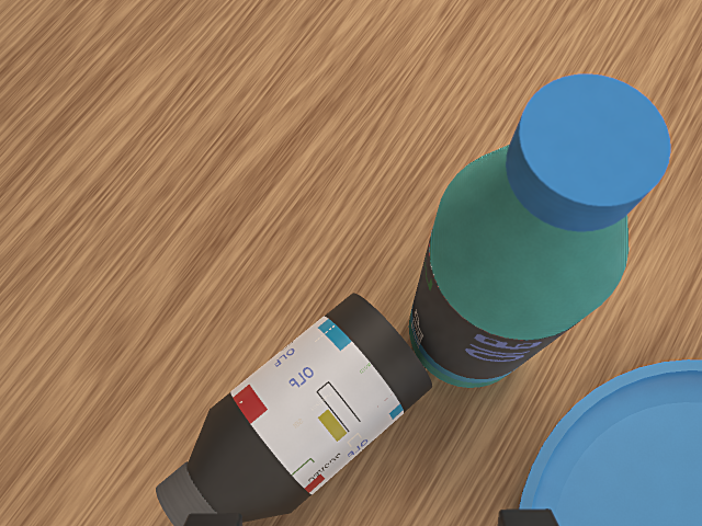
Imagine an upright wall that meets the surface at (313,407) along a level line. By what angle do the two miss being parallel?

82°.

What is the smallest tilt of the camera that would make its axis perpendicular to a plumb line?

71°.

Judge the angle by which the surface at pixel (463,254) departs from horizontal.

68°.

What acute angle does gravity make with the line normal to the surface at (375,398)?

38°.

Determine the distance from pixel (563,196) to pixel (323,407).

130 millimeters.

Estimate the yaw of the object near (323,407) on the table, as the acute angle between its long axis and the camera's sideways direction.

40°.

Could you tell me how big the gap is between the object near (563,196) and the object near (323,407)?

8 millimeters.

